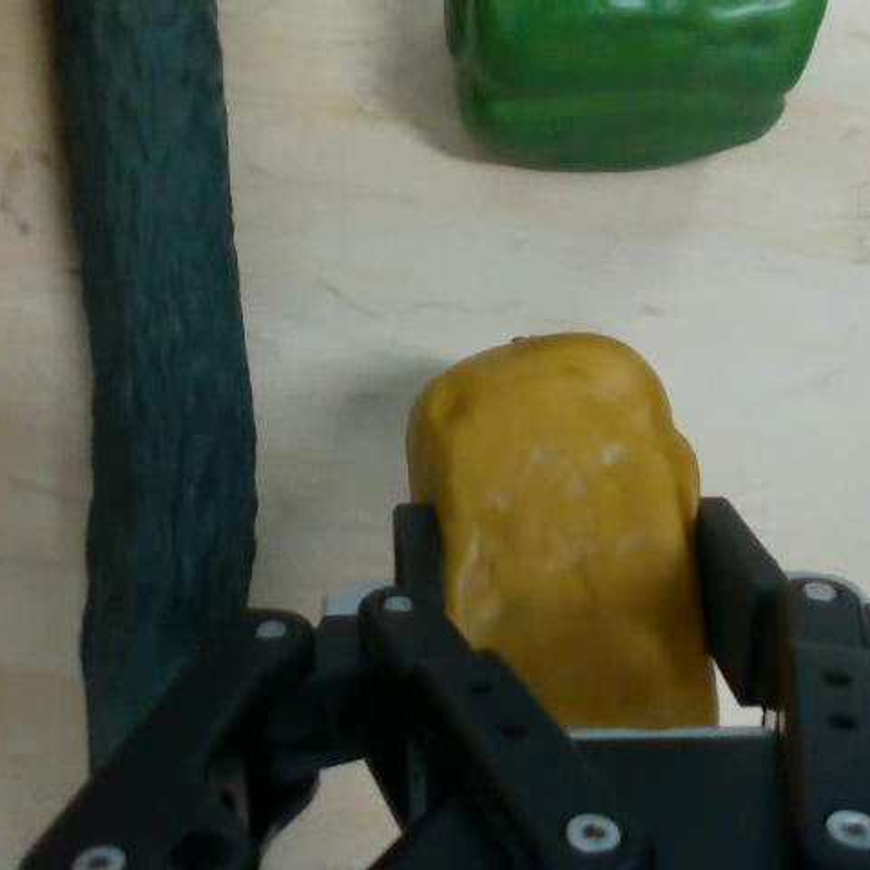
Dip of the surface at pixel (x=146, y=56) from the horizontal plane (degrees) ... 11
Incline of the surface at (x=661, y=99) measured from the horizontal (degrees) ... 85
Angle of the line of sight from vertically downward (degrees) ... 16
